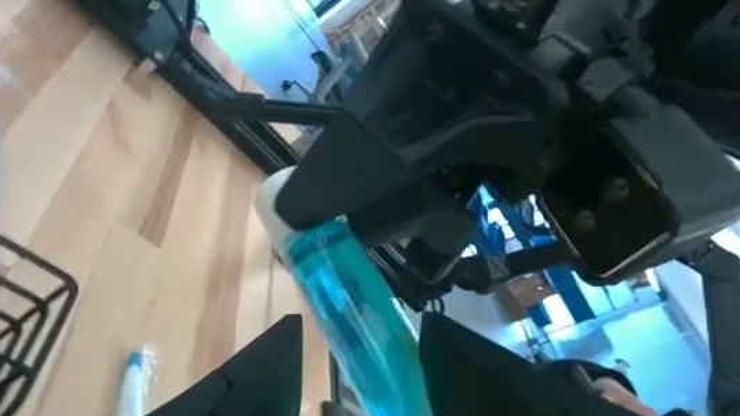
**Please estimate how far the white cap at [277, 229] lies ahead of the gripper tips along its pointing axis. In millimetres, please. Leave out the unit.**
26

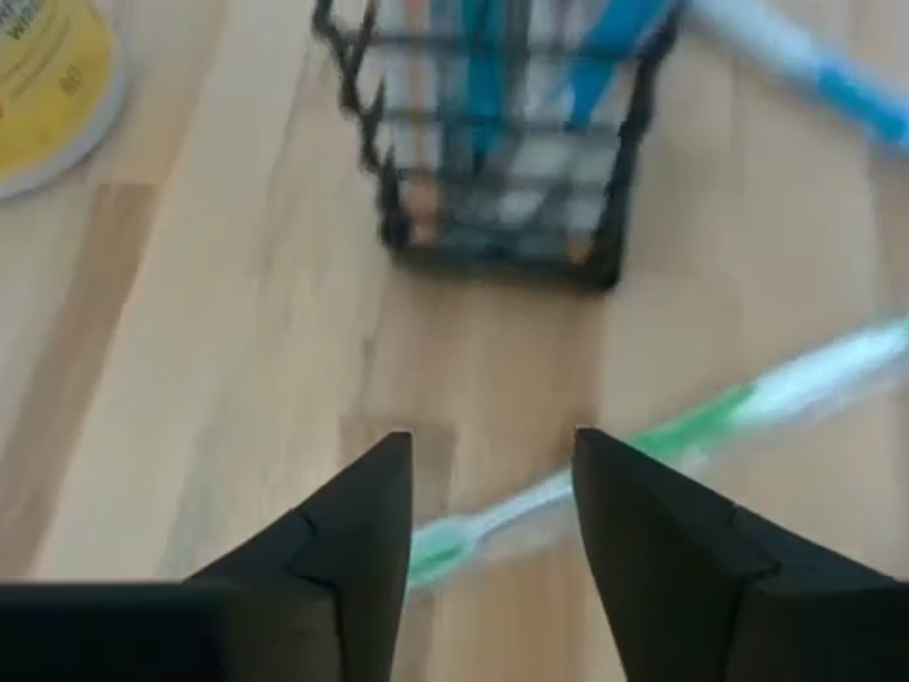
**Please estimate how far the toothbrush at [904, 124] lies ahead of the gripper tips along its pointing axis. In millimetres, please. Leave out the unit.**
125

